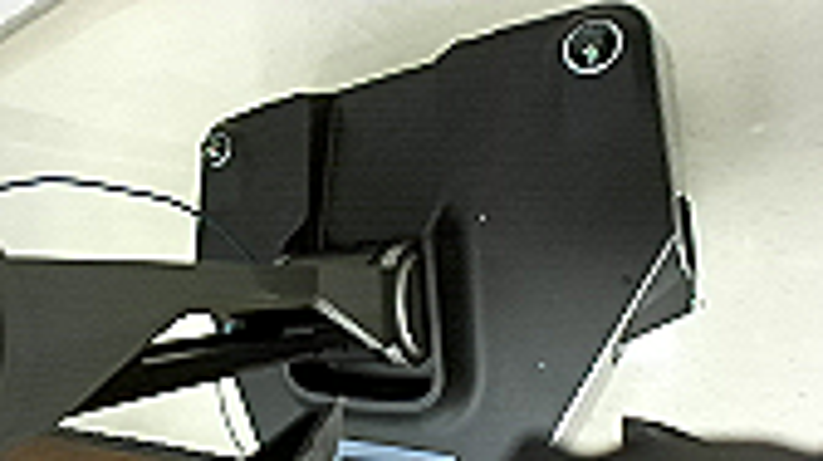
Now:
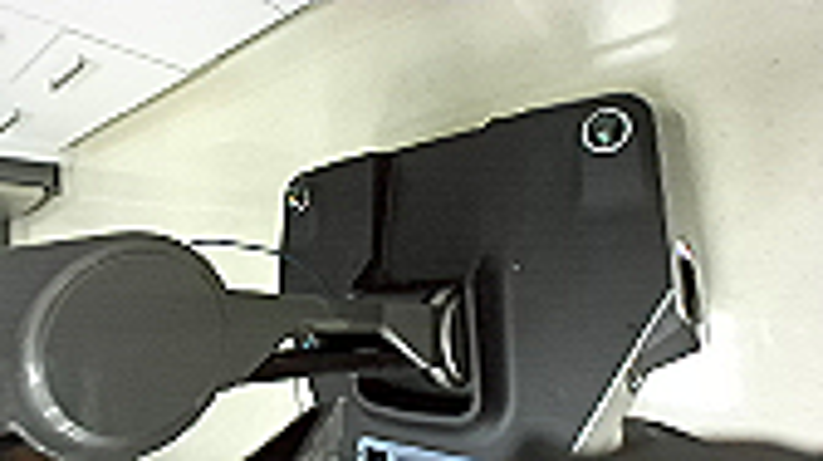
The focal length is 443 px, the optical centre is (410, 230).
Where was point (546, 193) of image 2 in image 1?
[520, 126]
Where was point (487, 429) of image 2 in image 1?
[450, 415]
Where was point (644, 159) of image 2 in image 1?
[638, 77]
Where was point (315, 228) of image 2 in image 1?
[239, 183]
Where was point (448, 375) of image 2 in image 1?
[403, 351]
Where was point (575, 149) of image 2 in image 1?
[554, 72]
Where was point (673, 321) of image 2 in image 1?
[673, 271]
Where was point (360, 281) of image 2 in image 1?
[292, 244]
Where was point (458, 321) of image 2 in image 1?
[414, 285]
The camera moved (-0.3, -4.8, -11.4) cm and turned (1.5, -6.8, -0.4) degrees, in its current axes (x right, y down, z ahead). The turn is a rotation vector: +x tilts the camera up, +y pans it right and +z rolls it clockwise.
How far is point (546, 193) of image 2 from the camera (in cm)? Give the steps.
Match in image 1: (520, 126)
Lens distortion: small
With the camera's turn undone = (520, 126) rotated by (-1.5, 6.8, 0.4) degrees = (578, 135)
Disparity in y = 135 − 193 = -58 px
Pixels from centre = 135 − 230 = -95 px
Depth = (focal length × move down − pixels from centre × move ahead) ÷ disparity = (443 × (-4.8) − (-95) × (-11.4)) ÷ (-58) = (-2126.4 − 1083) ÷ (-58) = -3209.4 ÷ (-58) = 55.3 cm
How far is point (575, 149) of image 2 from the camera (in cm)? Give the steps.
Match in image 1: (554, 72)
Lens distortion: small
With the camera's turn undone = (554, 72) rotated by (-1.5, 6.8, 0.4) degrees = (614, 79)
Disparity in y = 79 − 149 = -70 px
Pixels from centre = 79 − 230 = -151 px
Depth = (focal length × move down − pixels from centre × move ahead) ÷ disparity = (443 × (-4.8) − (-151) × (-11.4)) ÷ (-70) = (-2126.4 − 1721.4) ÷ (-70) = -3847.8 ÷ (-70) = 55.0 cm
